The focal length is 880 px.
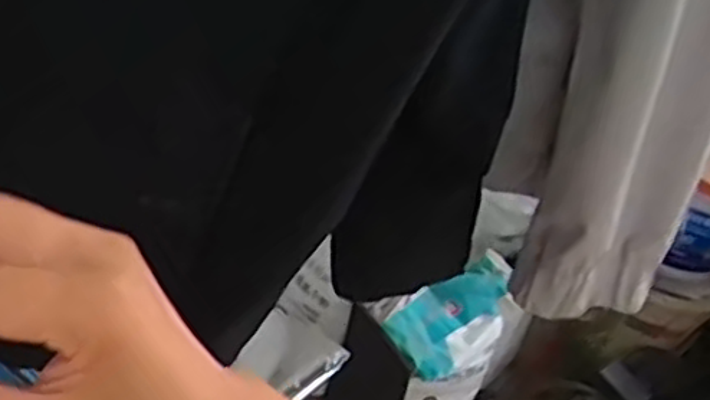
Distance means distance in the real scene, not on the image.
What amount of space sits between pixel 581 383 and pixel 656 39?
147.9cm

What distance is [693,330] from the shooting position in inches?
74.24

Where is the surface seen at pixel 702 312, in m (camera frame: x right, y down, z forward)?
(0.670, 0.227, 1.853)

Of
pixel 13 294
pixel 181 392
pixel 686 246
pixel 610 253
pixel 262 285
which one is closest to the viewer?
pixel 13 294

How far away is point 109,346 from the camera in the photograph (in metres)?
0.254

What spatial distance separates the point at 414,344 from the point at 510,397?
0.423 meters

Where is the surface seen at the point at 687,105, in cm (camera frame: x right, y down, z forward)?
(21.4, -6.0, 62.7)

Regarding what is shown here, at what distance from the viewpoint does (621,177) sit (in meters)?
0.611

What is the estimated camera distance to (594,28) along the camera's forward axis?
593 mm

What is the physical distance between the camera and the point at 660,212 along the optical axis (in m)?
0.692

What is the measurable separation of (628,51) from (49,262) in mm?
429

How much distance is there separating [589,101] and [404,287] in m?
0.199

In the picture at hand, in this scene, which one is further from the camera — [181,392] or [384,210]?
[384,210]

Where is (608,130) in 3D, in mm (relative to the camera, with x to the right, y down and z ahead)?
(156, -42, 593)

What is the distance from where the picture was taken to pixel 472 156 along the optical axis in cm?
58.9

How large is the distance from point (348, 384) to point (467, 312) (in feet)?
0.878

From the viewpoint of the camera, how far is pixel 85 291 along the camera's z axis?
251 millimetres

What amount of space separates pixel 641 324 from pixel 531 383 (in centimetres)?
25.3

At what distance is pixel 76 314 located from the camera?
0.250 meters

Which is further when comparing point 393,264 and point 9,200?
point 393,264

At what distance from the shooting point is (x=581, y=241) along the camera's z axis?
632mm

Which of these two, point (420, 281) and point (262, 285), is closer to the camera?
point (262, 285)

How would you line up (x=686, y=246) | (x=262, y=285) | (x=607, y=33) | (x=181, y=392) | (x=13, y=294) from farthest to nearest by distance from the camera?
(x=686, y=246) → (x=607, y=33) → (x=262, y=285) → (x=181, y=392) → (x=13, y=294)
